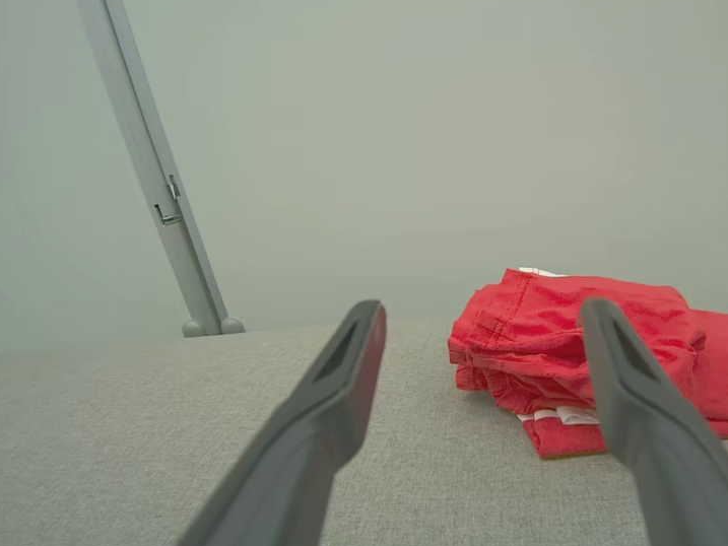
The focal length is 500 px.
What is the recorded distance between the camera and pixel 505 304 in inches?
12.82

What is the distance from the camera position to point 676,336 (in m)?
0.263

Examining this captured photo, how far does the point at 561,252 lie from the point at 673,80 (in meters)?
0.261

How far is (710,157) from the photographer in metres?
0.552

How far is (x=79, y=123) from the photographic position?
799 millimetres

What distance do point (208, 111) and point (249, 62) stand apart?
94mm

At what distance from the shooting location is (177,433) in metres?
0.353

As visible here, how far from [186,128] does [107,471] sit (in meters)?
0.558

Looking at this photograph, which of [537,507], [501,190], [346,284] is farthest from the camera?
[346,284]

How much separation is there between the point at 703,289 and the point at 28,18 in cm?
99.3

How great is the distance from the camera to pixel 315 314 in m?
0.868

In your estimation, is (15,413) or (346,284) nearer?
(15,413)

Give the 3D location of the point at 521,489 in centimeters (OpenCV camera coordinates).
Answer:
(8.3, 11.6, 25.4)

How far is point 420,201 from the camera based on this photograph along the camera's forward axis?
0.736 m

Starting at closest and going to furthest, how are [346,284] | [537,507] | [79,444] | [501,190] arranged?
1. [537,507]
2. [79,444]
3. [501,190]
4. [346,284]

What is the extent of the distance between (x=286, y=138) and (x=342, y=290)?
251mm

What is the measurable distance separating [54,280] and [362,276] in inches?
20.51

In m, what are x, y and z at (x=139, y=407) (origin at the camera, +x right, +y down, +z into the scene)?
(-0.160, 0.098, 0.399)

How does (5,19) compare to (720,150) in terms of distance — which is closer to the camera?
(720,150)

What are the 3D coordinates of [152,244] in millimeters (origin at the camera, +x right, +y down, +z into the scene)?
(-324, -45, 861)

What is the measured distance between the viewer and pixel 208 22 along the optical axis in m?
0.705

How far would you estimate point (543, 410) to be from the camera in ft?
0.975
